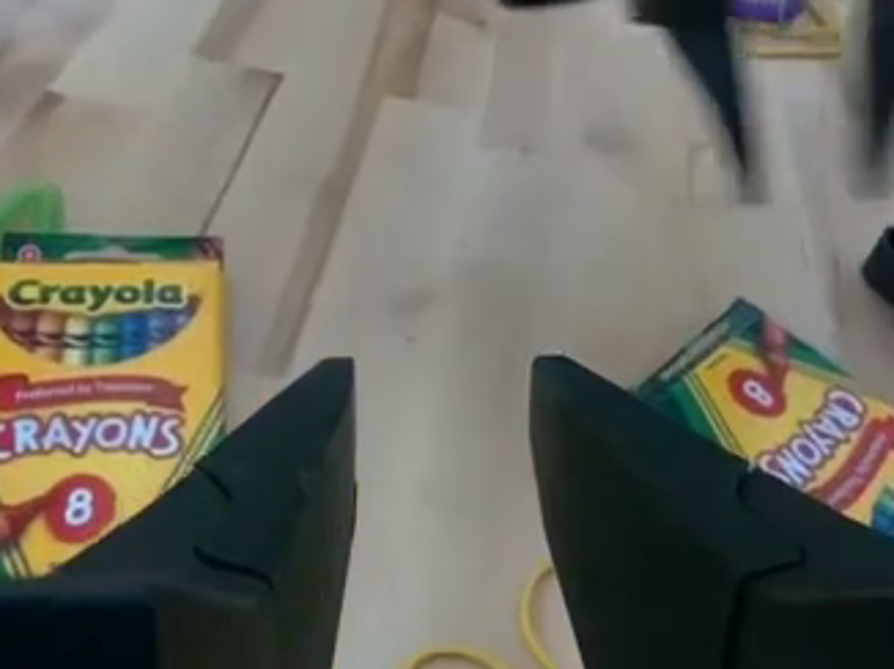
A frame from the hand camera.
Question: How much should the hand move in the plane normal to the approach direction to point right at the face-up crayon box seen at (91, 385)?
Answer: 8.7 cm to the left and 6.7 cm down

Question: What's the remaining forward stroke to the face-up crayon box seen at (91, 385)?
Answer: 11.8 cm

